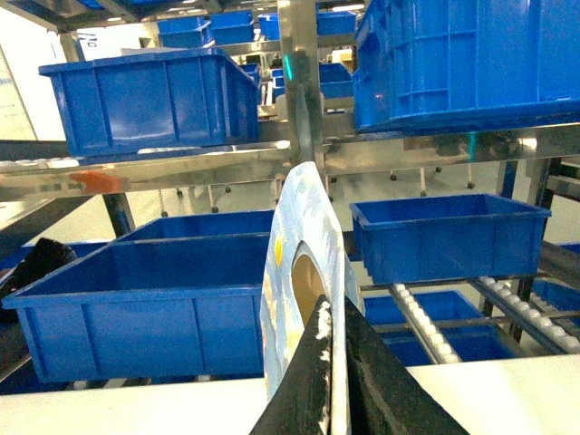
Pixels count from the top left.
From the viewpoint of this photo, the surface at column 434, row 413 is 61 millimetres away.
The surface at column 485, row 91 and the large blue bin at pixel column 144, row 303 are 574 millimetres apart.
Going straight from the surface at column 296, row 311 to the surface at column 273, row 256 covers 38 millimetres.
